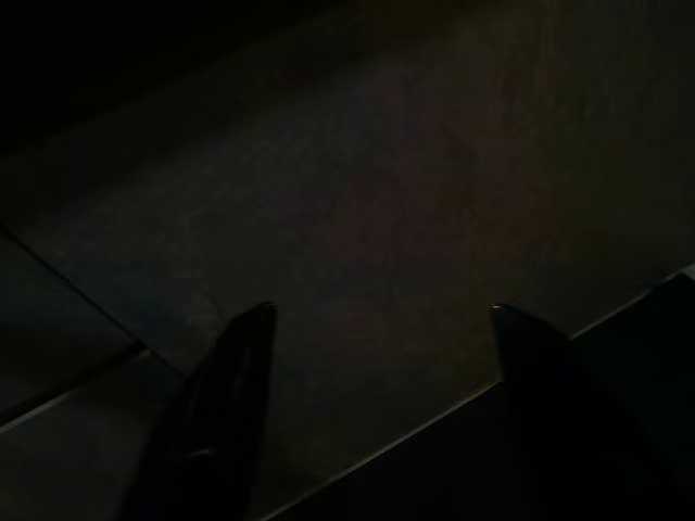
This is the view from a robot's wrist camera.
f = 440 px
<question>How far off is pixel 348,226 from whoever took this picture?</question>
<answer>38.5cm</answer>
<question>Quick sanity check: pixel 458,227 more than 20cm out from the camera?</question>
<answer>yep</answer>
<question>How far does the camera sit from pixel 138,288?</question>
<answer>33.4cm</answer>
